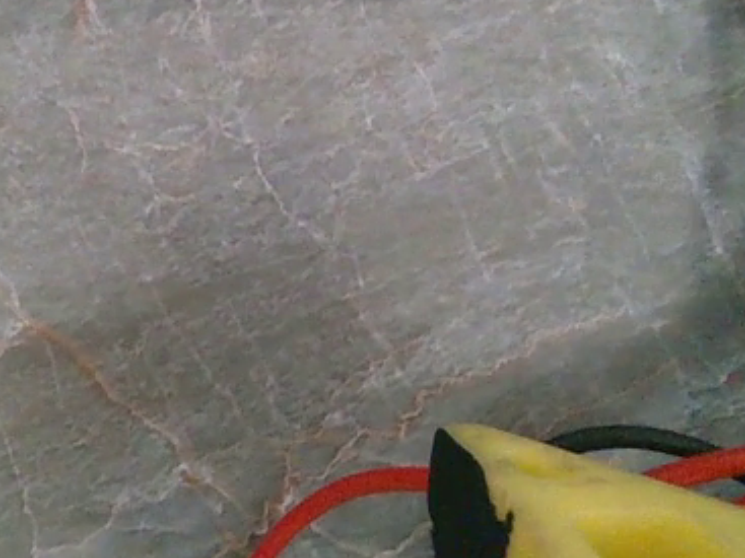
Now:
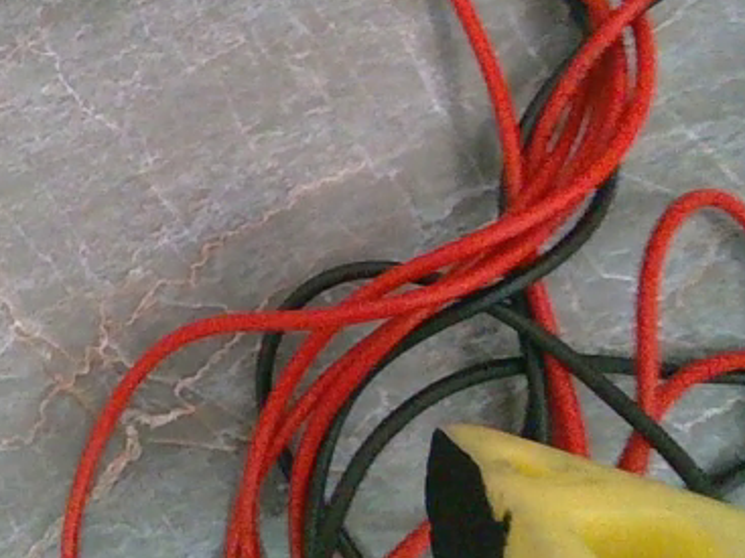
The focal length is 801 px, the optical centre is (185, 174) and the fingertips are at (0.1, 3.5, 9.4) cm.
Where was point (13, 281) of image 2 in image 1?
[182, 414]
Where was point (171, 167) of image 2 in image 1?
[387, 293]
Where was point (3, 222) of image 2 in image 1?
[174, 341]
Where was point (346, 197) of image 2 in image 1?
[598, 349]
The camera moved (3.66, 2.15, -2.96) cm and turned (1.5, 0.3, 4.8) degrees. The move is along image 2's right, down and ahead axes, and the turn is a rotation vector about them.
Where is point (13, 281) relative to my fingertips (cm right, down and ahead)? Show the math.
Match in image 1: (182, 414)
Lens distortion: small
Without the rotation = (182, 414) rotated by (-1.5, -0.3, -4.8) degrees = (199, 437)
Shift in x = 199 − 13 = 186 px
Pixels from centre = 199 − 185 = 14 px
Depth = (focal length × move right − pixels from centre × move ahead) ÷ shift = (801 × 3.66 − 14 × (-2.96)) ÷ 186 = (2931.66 − (-41.44)) ÷ 186 = 2973.1 ÷ 186 = 16.0 cm
Right of the camera = (x − centre x) × depth ÷ focal length = (13 − 185) × 16.0 ÷ 801 = -3.4 cm
Down from the camera = (y − centre y) × depth ÷ focal length = (281 − 174) × 16.0 ÷ 801 = 2.1 cm
From the fingertips = (right, down, depth) − fingertips = (-3.4, 2.1, 16.0) − (0.1, 3.5, 9.4) = (-3.5, -1.4, 6.6) cm
Between the fingers? no
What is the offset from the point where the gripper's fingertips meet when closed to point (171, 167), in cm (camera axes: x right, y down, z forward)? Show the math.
Match in image 1: (387, 293)
Lens distortion: small
Without the rotation = (387, 293) rotated by (-1.5, -0.3, -4.8) degrees = (393, 297)
Shift in x = 393 − 171 = 222 px
Pixels from centre = 393 − 185 = 208 px
Depth = (focal length × move right − pixels from centre × move ahead) ÷ shift = (801 × 3.66 − 208 × (-2.96)) ÷ 222 = (2931.66 − (-615.68)) ÷ 222 = 3547.34 ÷ 222 = 16.0 cm
Right of the camera = (x − centre x) × depth ÷ focal length = (171 − 185) × 16.0 ÷ 801 = -0.3 cm
Down from the camera = (y − centre y) × depth ÷ focal length = (167 − 174) × 16.0 ÷ 801 = -0.1 cm
From the fingertips = (right, down, depth) − fingertips = (-0.3, -0.1, 16.0) − (0.1, 3.5, 9.4) = (-0.4, -3.6, 6.6) cm
Between the fingers? no
